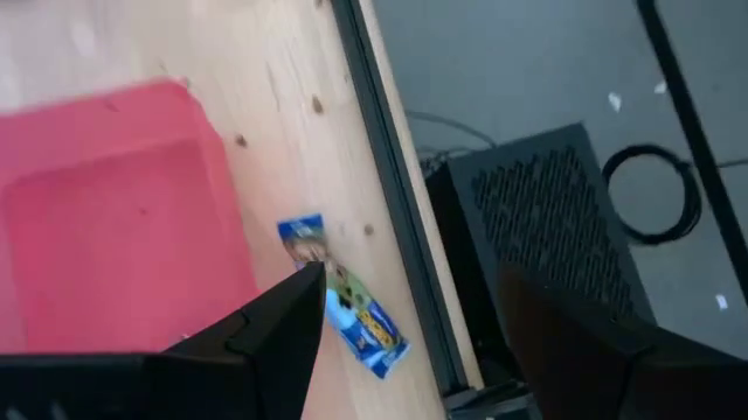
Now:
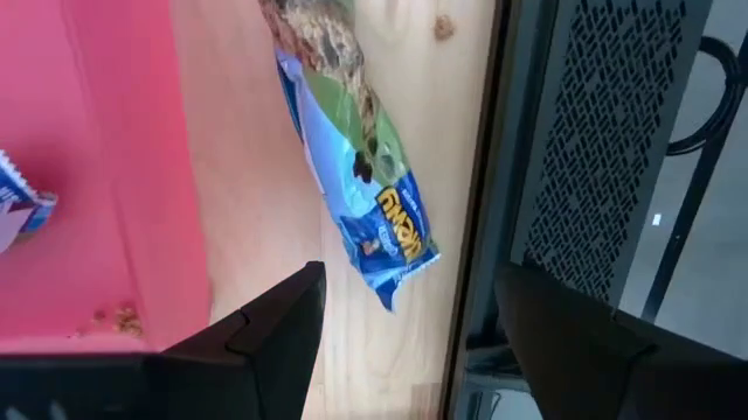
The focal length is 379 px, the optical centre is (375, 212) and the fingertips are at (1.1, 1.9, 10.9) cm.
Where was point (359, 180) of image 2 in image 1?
[344, 309]
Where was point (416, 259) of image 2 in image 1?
[395, 349]
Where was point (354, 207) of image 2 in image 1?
[345, 322]
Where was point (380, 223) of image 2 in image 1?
[361, 328]
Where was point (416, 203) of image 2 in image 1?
[382, 316]
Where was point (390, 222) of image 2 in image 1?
[367, 326]
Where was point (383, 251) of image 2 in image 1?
[368, 344]
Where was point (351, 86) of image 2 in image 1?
[328, 268]
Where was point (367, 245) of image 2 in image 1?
[359, 343]
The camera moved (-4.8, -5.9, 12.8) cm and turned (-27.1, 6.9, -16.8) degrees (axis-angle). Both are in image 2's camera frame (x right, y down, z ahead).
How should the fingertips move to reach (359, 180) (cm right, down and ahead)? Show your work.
In image 1: (344, 309)
Lens distortion: small
With the camera's turn undone = (344, 309) rotated by (27.1, -6.9, 16.8) degrees = (297, 108)
Disparity in y = 108 - 180 = -72 px
Pixels from centre = 108 - 212 = -104 px
Depth = (focal length * move down - pixels from centre * move ahead) / disparity = (379 * (-5.9) - (-104) * 12.8) / (-72) = (-2236.1 - (-1331.2)) / (-72) = -904.9 / (-72) = 12.6 cm
Right of the camera = (x - centre x) * depth / focal length = (359 - 375) * 12.6 / 379 = -0.5 cm
Down from the camera = (y - centre y) * depth / focal length = (180 - 212) * 12.6 / 379 = -1.1 cm
From the fingertips = (right, down, depth) - fingertips = (-0.5, -1.1, 12.6) - (1.1, 1.9, 10.9) = (-1.6, -3.0, 1.7) cm
If I closed now, would that point be between the fingertips? no
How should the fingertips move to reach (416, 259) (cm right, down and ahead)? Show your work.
In image 1: (395, 349)
Lens distortion: small
With the camera's turn undone = (395, 349) rotated by (27.1, -6.9, 16.8) degrees = (336, 160)
Disparity in y = 160 - 259 = -99 px
Pixels from centre = 160 - 212 = -52 px
Depth = (focal length * move down - pixels from centre * move ahead) / disparity = (379 * (-5.9) - (-52) * 12.8) / (-99) = (-2236.1 - (-665.6)) / (-99) = -1570.5 / (-99) = 15.9 cm
Right of the camera = (x - centre x) * depth / focal length = (416 - 375) * 15.9 / 379 = 1.7 cm
Down from the camera = (y - centre y) * depth / focal length = (259 - 212) * 15.9 / 379 = 2.0 cm
From the fingertips = (right, down, depth) - fingertips = (1.7, 2.0, 15.9) - (1.1, 1.9, 10.9) = (0.6, 0.1, 5.0) cm
If I closed now, would that point be between the fingertips? no
